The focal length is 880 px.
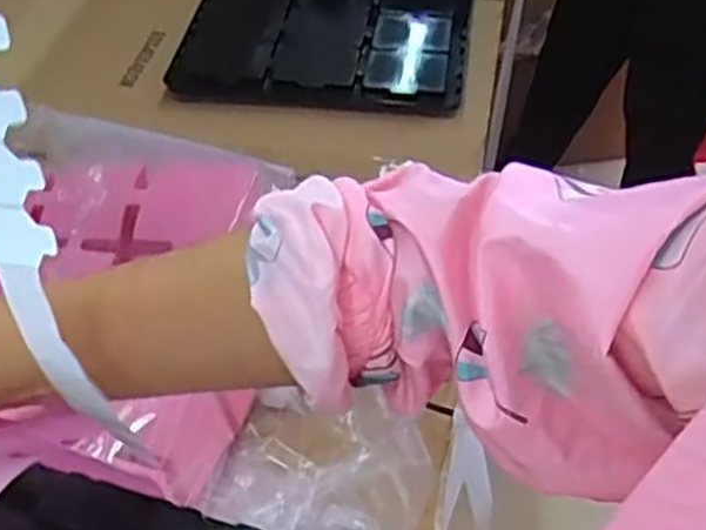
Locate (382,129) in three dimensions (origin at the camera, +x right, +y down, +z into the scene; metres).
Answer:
(0.032, -0.151, 0.997)

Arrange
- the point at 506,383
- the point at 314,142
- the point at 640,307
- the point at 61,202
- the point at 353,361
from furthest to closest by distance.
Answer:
the point at 314,142 > the point at 61,202 > the point at 353,361 > the point at 506,383 > the point at 640,307

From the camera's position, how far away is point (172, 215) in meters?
0.669

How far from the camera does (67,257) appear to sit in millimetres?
688

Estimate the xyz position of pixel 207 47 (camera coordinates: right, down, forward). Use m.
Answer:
(-0.175, -0.260, 1.056)

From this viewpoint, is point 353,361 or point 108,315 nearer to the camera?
point 108,315

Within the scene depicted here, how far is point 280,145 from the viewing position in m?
1.040

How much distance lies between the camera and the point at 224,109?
102.5 centimetres

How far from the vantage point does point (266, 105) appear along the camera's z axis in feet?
3.325

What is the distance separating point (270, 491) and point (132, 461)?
0.458 ft

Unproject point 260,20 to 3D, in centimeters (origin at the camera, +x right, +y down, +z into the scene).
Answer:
(-11.6, -30.3, 110.1)

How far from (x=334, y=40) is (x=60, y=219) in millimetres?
498

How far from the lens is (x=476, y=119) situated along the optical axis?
984 mm

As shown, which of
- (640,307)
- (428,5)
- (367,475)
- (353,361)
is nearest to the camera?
(640,307)

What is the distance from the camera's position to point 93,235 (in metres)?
0.690

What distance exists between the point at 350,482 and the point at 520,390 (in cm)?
36.0

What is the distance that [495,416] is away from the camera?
308 mm

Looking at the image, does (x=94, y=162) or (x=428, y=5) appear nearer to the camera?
(x=94, y=162)

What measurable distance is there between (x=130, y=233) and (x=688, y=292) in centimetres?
49.7

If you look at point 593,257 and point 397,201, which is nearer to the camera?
point 593,257

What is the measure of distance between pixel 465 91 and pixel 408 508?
53.2 cm

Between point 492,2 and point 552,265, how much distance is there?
3.112 feet

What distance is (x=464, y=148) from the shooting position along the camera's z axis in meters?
0.959
